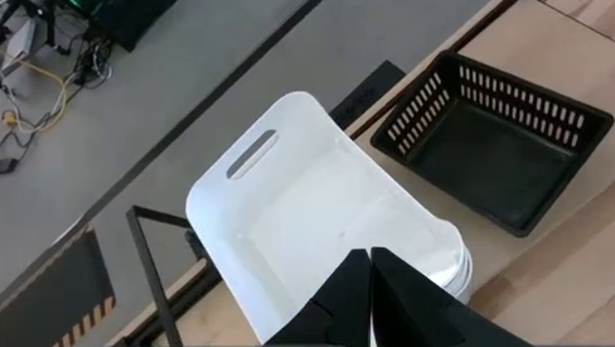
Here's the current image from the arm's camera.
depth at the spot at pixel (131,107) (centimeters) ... 235
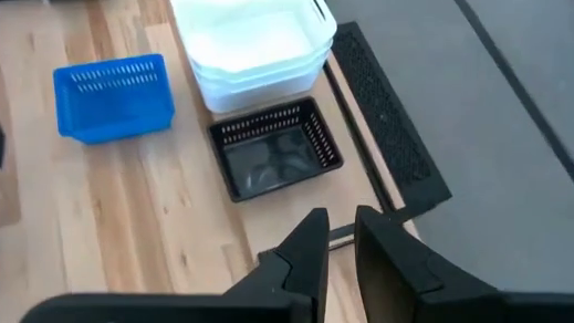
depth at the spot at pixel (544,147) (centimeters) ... 169
